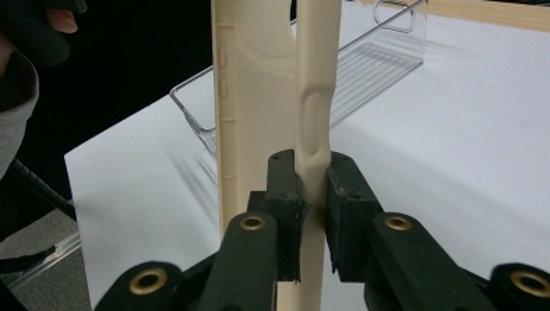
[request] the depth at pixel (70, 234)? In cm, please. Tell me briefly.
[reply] 118.3 cm from the camera.
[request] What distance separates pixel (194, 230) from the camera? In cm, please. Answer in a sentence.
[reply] I'd estimate 26.3 cm.
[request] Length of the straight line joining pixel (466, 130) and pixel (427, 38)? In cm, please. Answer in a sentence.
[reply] They're about 16.8 cm apart.
